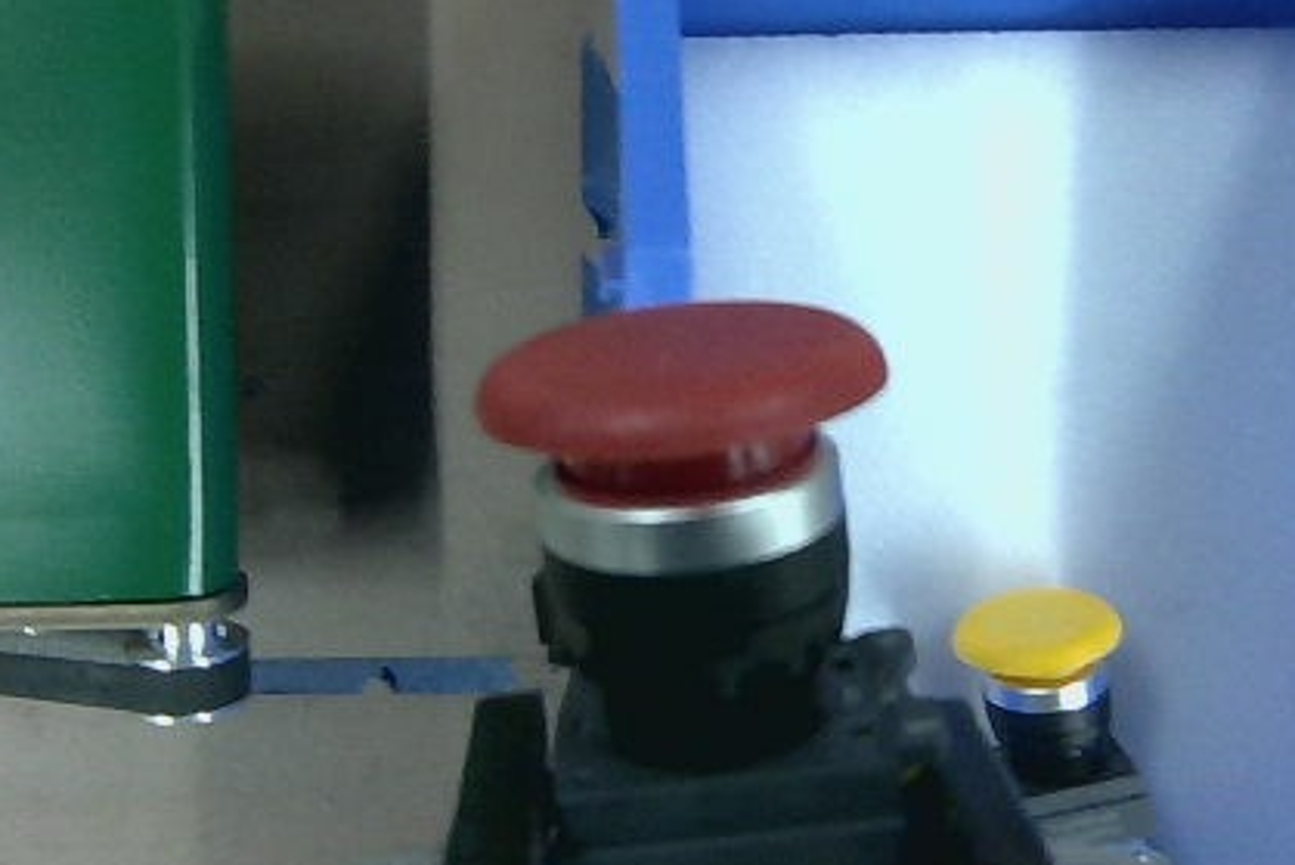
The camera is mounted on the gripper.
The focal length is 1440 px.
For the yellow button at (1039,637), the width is 3.7 centimeters.
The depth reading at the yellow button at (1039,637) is 33.6 centimeters.
